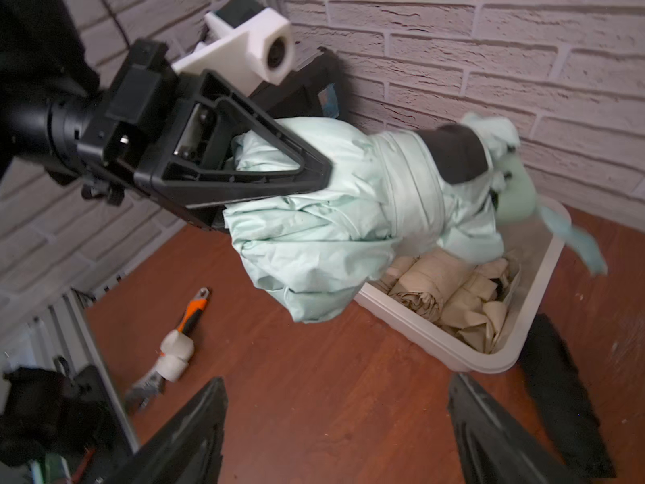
Along the approach axis only, how far from the fingertips to the storage box at (427, 338)? No need to be exact.
Approximately 14 centimetres.

Along the approach axis only, how far from the fingertips to the umbrella at (344, 201)? No need to be exact.
Approximately 9 centimetres.

From the wrist camera view, is the storage box at (427, 338) on the gripper's left side?
No.

Looking at the wrist camera feed, what's the up/down separation between the umbrella at (344, 201) and the gripper's pointing line? No need to be exact.
Nudge it 3 centimetres up.

